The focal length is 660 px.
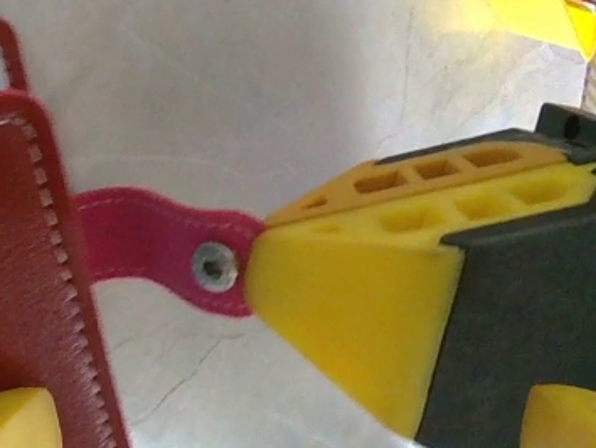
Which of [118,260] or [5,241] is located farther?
[118,260]

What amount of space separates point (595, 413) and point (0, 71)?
10.7 centimetres

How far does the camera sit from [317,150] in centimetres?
21.4

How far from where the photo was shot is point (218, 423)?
8.24 inches

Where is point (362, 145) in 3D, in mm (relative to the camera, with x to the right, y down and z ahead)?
(23, -28, 237)

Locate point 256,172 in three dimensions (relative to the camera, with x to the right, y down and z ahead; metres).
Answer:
(-0.012, -0.015, 0.190)

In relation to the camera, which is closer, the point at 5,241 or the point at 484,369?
the point at 5,241

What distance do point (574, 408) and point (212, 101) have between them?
11.4 cm

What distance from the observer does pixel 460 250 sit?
0.102 metres

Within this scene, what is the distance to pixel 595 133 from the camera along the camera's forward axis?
0.154 metres

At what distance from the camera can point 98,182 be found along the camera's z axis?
0.144 metres

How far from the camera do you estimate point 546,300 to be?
0.106 m

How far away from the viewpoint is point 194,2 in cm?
15.2

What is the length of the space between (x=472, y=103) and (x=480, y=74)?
0.046 ft

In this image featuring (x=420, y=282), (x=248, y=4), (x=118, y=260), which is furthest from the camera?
(x=248, y=4)

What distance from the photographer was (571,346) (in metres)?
0.109

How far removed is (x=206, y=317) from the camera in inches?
7.46

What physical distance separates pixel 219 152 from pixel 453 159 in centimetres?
6.5

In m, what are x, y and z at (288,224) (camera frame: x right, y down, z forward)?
(-0.002, 0.000, 0.120)

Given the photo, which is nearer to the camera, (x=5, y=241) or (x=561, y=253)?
(x=5, y=241)

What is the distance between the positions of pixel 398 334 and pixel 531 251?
0.079ft

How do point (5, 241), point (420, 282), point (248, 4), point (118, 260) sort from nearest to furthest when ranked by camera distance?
1. point (5, 241)
2. point (420, 282)
3. point (118, 260)
4. point (248, 4)

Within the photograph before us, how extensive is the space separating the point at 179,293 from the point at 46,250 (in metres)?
0.044
